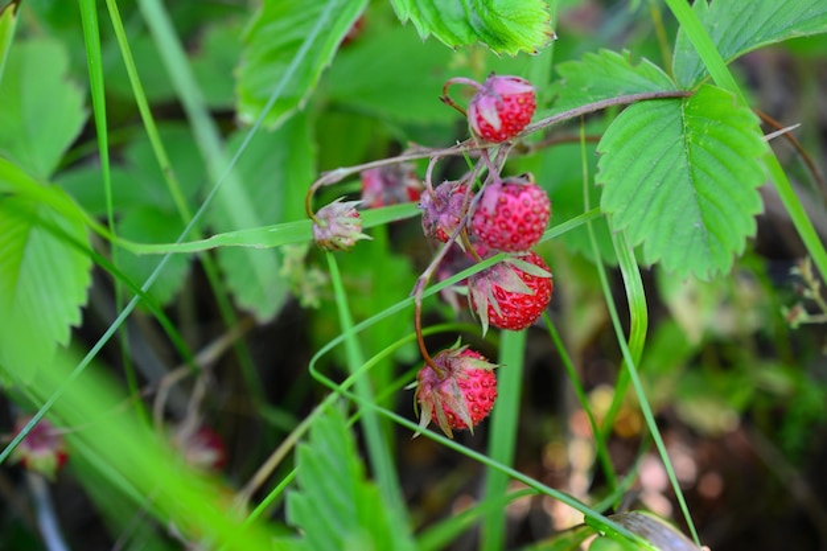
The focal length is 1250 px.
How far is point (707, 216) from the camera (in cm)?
17.3
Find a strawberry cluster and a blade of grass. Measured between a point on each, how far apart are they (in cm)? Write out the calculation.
Strawberry cluster: at (464, 243), depth ≈ 17.2 cm
Blade of grass: at (636, 334), depth ≈ 18.6 cm
Gap in the image plane ≈ 2.9 cm
Depth gap = 18.6 - 17.2 = 1.4 cm
Straight-line distance = √(gap in the image plane² + depth gap²) = √(2.9² + 1.4²) = 3.2 cm
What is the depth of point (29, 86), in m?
0.24
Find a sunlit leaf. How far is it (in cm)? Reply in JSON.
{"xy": [684, 180], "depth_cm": 17.7}
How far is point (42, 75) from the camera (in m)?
0.24
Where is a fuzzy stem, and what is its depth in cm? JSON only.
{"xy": [482, 147], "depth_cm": 16.6}
